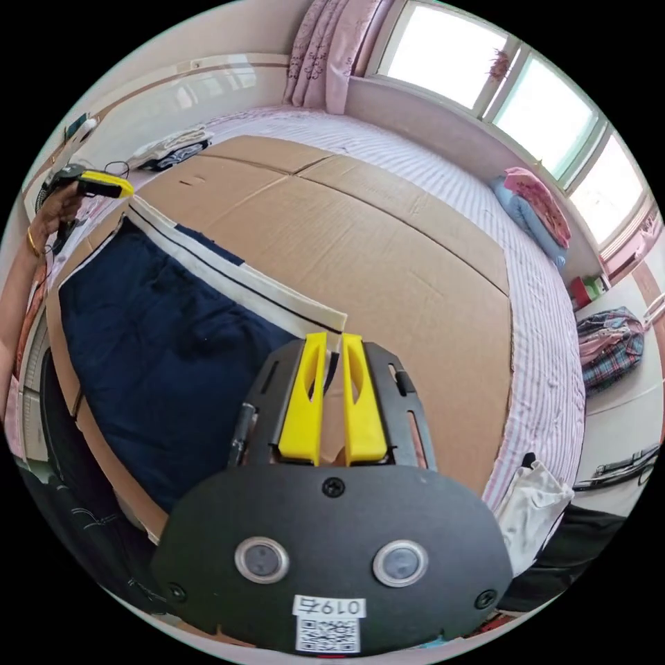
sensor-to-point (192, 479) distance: 0.163 meters
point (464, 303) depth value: 0.359 meters
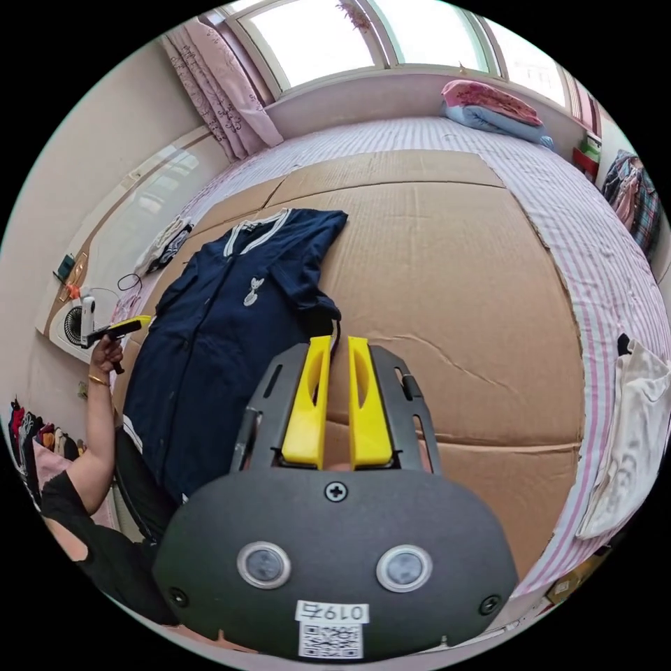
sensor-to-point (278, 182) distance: 0.621 meters
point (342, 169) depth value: 0.502 meters
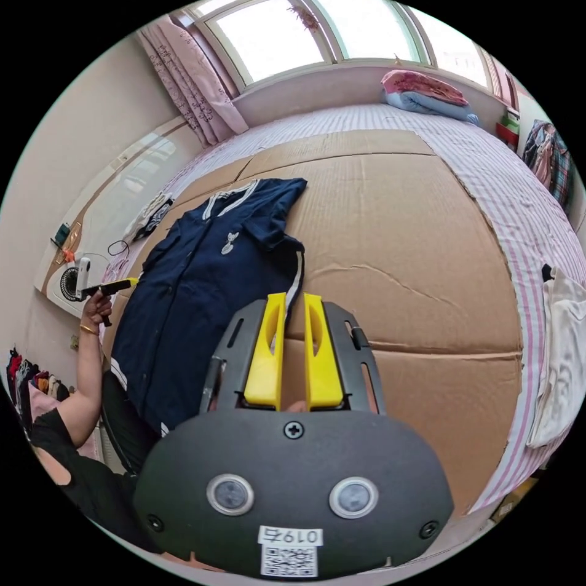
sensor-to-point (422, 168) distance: 0.292 meters
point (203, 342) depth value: 0.265 meters
